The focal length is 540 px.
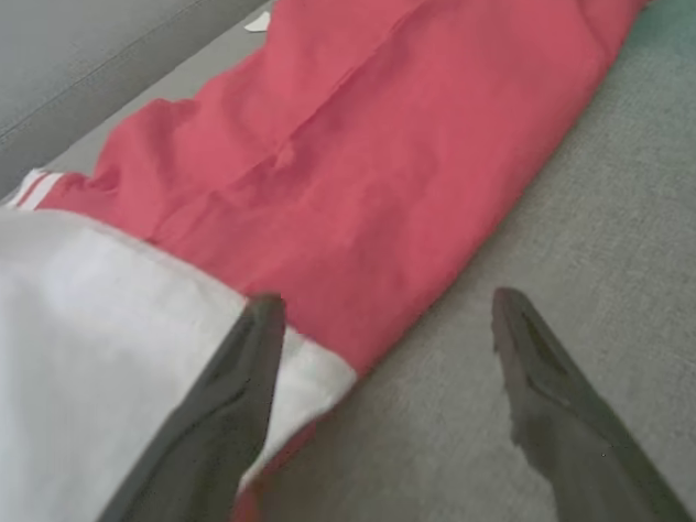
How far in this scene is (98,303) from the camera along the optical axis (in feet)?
0.52

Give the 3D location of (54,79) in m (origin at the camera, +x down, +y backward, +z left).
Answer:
(-0.173, -0.523, 0.278)

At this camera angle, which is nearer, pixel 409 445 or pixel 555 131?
pixel 409 445

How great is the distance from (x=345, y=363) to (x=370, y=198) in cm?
7.0

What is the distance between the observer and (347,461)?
0.15 m

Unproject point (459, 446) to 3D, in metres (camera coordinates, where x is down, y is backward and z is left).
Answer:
(0.052, -0.149, -0.031)

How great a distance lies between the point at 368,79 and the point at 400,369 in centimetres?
14.4

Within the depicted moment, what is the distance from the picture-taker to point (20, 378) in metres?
0.14

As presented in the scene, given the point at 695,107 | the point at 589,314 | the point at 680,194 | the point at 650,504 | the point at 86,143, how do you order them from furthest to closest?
1. the point at 86,143
2. the point at 695,107
3. the point at 680,194
4. the point at 589,314
5. the point at 650,504

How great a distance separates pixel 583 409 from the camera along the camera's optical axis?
7.4 centimetres

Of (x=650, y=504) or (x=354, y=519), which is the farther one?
(x=354, y=519)

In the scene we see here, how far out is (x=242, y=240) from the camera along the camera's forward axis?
0.19 metres

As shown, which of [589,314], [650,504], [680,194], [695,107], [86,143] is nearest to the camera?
[650,504]

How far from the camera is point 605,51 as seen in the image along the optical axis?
0.23 meters

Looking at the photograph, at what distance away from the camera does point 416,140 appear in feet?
0.72

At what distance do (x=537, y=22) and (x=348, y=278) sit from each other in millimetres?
165

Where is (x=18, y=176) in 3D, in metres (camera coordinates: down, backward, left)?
(-0.076, -0.499, 0.297)

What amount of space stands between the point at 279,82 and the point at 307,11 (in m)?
0.07

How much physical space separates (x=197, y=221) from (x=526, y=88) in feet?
0.47

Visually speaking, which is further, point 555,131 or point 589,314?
point 555,131

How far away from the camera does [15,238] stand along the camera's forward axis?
0.17m

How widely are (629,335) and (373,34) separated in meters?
0.21

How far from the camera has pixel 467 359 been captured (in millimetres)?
164
